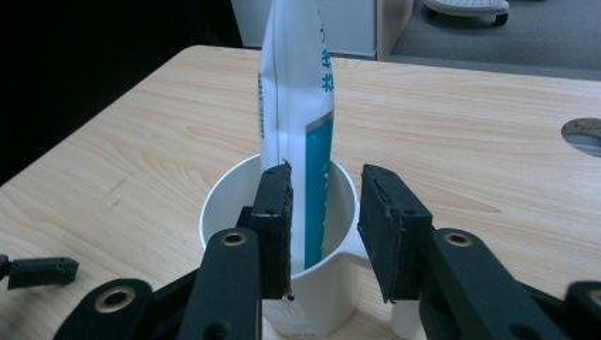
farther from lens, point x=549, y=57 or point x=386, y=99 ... point x=549, y=57
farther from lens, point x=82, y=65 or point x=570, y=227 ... point x=82, y=65
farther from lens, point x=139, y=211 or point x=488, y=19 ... point x=488, y=19
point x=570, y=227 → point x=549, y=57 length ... 149.3 centimeters
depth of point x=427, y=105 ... 32.0 centimeters
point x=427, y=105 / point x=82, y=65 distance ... 139.8 centimeters
